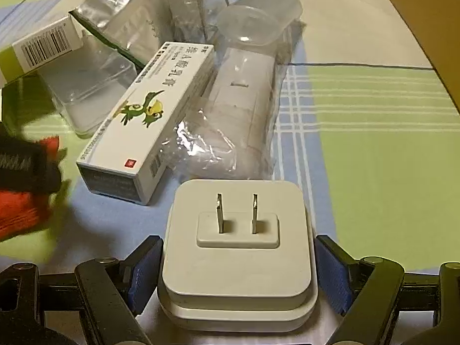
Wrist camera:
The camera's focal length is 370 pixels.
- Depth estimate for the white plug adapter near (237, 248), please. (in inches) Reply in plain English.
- By my estimate, the white plug adapter near (237, 248) is 4.9 inches from the camera.
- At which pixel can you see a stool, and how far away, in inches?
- I can't answer that: there isn't a stool in the photo.
